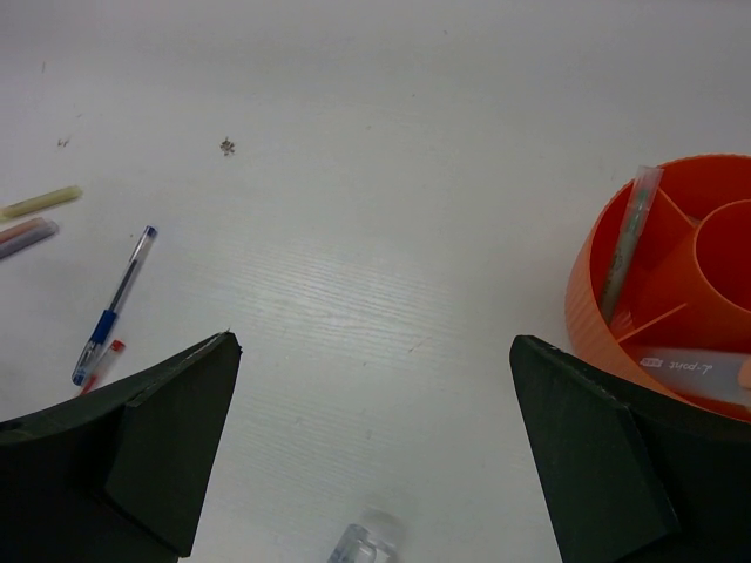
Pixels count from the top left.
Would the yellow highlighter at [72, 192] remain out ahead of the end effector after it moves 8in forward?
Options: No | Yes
Yes
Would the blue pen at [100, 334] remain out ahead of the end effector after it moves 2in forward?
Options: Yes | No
Yes
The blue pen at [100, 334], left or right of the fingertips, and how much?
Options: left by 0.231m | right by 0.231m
left by 0.231m
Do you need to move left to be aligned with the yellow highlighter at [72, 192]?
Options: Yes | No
Yes
